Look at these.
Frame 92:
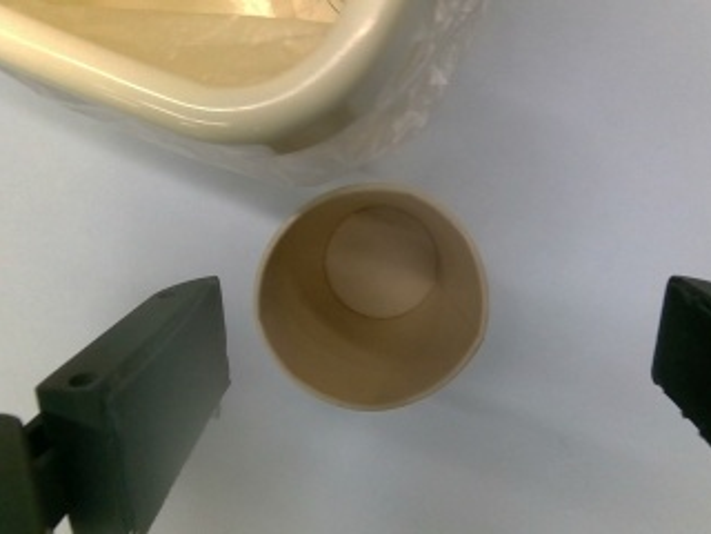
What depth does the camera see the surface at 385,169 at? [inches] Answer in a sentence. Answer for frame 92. In camera coordinates, the surface at 385,169 has a depth of 8.9 inches.
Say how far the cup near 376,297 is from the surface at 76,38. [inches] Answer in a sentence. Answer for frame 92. The Euclidean distance from the cup near 376,297 to the surface at 76,38 measures 6.5 inches.
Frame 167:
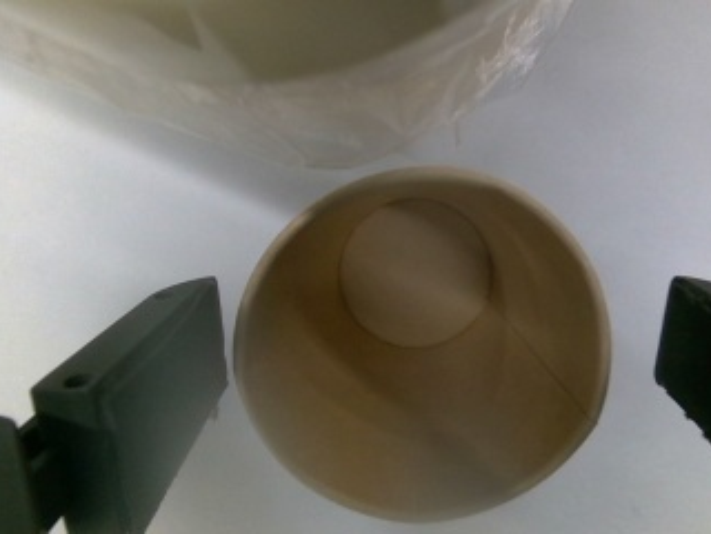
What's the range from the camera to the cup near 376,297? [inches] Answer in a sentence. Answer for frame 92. The cup near 376,297 lies at roughly 9.1 inches from the camera.
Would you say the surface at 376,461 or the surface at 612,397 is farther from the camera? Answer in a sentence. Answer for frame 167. Comparing the surface at 612,397 and the surface at 376,461, the more distant object is the surface at 612,397.
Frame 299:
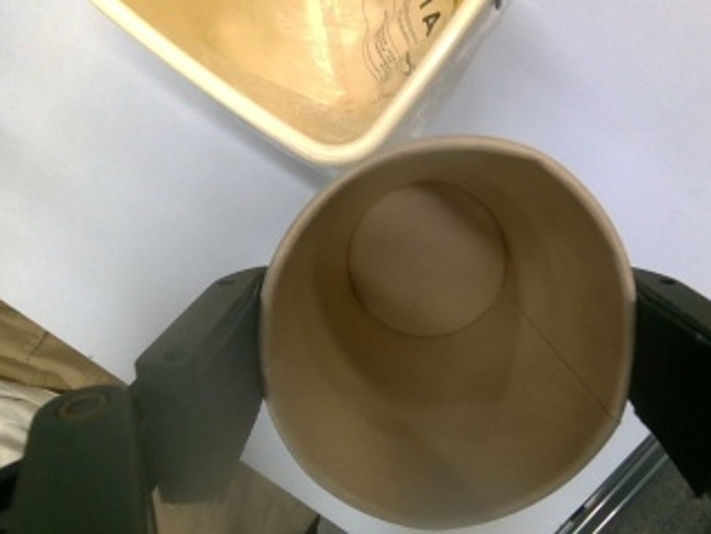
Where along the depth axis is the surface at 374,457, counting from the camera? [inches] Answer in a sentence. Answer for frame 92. The camera sees the surface at 374,457 at a depth of 9.8 inches.
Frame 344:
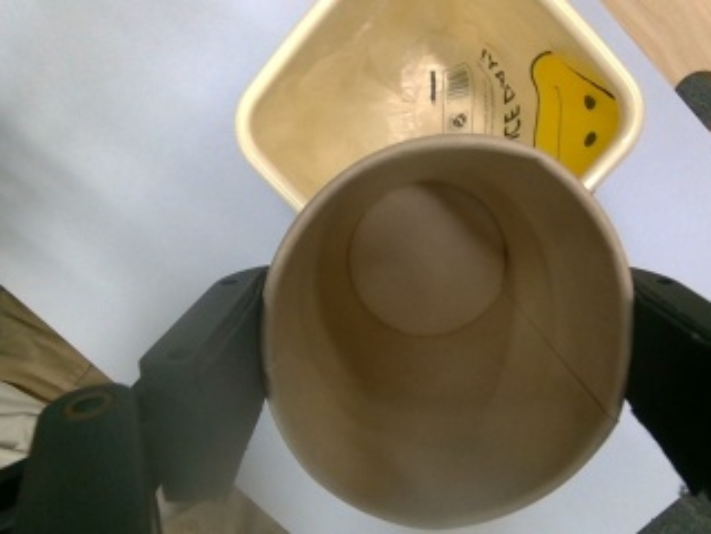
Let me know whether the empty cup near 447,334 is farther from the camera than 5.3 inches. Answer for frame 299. Yes.
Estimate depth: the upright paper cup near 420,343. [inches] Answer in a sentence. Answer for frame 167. The distance from the camera to the upright paper cup near 420,343 is 6.9 inches.
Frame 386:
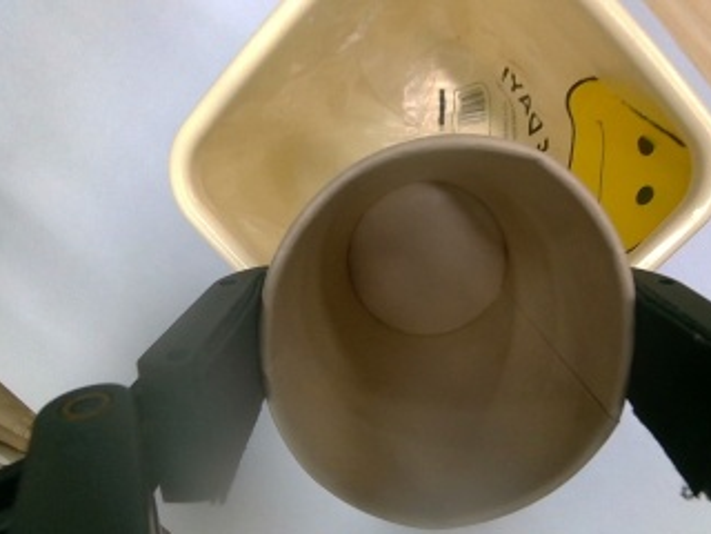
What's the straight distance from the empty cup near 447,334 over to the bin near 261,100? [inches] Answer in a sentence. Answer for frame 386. The straight-line distance between the empty cup near 447,334 and the bin near 261,100 is 4.6 inches.
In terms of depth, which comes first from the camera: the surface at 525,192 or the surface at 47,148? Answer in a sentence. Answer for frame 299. Measured from the camera, the closer of the surface at 525,192 and the surface at 47,148 is the surface at 525,192.
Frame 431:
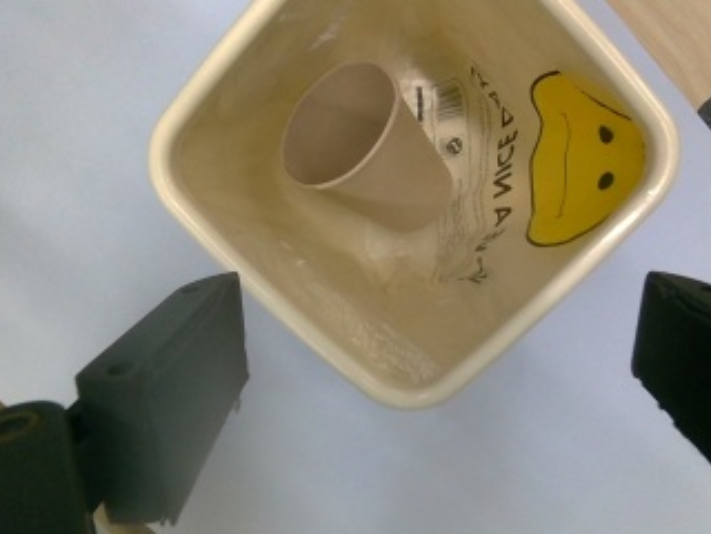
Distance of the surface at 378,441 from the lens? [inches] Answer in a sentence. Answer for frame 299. Seen from the camera, the surface at 378,441 lies at a depth of 4.5 inches.
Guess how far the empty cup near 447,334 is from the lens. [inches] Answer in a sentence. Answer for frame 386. The empty cup near 447,334 sits 6.7 inches from the camera.
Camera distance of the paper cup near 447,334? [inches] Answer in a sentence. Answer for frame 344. The depth of the paper cup near 447,334 is 6.7 inches.
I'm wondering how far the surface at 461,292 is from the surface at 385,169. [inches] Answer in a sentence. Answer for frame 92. The distance of the surface at 385,169 from the surface at 461,292 is about 3.0 inches.
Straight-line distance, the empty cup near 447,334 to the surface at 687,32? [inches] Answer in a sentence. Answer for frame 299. In the real scene, the empty cup near 447,334 and the surface at 687,32 are separated by 12.0 inches, point to point.
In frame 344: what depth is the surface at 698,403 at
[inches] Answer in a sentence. The surface at 698,403 appears at a camera distance of 2.8 inches.
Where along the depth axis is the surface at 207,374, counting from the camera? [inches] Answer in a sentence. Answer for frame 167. The surface at 207,374 lies at roughly 3.5 inches from the camera.
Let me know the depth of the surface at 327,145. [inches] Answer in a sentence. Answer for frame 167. The range from the camera to the surface at 327,145 is 6.6 inches.
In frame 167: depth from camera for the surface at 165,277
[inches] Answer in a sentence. The range from the camera to the surface at 165,277 is 7.2 inches.
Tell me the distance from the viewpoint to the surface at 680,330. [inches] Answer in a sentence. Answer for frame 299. The surface at 680,330 lies at roughly 2.9 inches from the camera.
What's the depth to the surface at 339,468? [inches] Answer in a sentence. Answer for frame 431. Measured from the camera, the surface at 339,468 is 14.4 inches away.
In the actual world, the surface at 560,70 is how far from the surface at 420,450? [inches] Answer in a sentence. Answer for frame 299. The distance of the surface at 560,70 from the surface at 420,450 is about 12.1 inches.
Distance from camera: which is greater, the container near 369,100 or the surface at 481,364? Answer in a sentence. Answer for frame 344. Seen from the camera, of the container near 369,100 and the surface at 481,364 the further one is the container near 369,100.
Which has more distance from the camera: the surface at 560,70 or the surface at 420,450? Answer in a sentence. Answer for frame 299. Between the surface at 420,450 and the surface at 560,70, the greater distance from the camera belongs to the surface at 560,70.
